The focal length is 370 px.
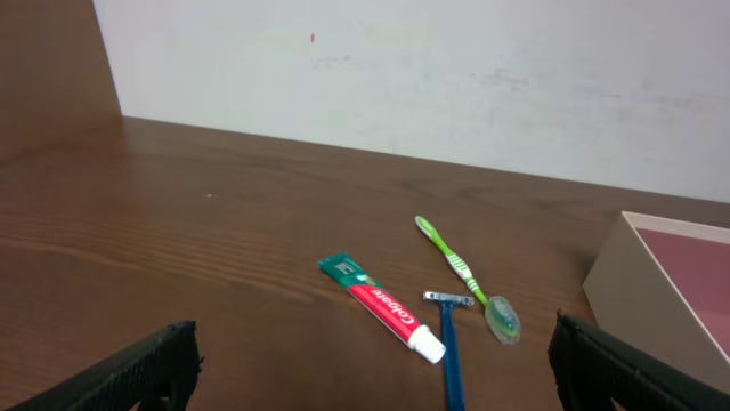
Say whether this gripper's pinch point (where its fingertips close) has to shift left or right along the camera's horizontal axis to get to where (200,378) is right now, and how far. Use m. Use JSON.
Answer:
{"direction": "left", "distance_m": 0.116}

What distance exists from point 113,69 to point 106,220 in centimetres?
37.5

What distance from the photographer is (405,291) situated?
1.143 feet

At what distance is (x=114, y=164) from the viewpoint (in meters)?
0.52

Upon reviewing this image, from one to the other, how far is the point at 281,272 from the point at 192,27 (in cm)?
44.9

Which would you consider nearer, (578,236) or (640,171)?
(578,236)

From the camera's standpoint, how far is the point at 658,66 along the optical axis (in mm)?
505

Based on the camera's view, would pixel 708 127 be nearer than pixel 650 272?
No

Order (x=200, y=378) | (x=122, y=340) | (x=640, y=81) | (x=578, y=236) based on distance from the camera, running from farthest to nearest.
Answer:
(x=640, y=81) → (x=578, y=236) → (x=122, y=340) → (x=200, y=378)

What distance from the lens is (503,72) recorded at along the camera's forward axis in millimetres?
538

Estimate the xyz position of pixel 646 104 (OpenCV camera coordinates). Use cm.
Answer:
(40.2, -14.8, 53.1)

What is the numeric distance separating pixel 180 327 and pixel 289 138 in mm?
583

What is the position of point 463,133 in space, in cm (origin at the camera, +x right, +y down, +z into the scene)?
(15.3, -11.8, 59.4)

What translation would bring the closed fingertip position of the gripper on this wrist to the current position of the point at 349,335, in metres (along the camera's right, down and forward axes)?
(-0.014, 0.070, 0.204)

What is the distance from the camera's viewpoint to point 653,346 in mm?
248

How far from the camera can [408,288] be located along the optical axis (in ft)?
1.16

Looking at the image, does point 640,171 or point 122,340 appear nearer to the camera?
point 122,340

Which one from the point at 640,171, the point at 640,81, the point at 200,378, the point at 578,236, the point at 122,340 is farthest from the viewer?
the point at 640,171

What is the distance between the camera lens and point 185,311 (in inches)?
12.06

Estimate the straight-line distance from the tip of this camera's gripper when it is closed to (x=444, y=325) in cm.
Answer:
23.2

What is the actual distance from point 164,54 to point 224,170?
0.25m

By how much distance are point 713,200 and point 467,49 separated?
1.537 ft

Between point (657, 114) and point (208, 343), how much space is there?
646 mm

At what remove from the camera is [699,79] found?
505 millimetres

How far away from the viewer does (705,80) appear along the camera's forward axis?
50.4 centimetres

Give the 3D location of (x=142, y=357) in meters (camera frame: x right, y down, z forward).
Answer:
(-0.047, 0.032, 0.077)

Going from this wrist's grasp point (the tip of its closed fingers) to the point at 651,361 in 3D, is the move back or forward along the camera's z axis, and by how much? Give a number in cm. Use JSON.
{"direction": "back", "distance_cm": 2.9}
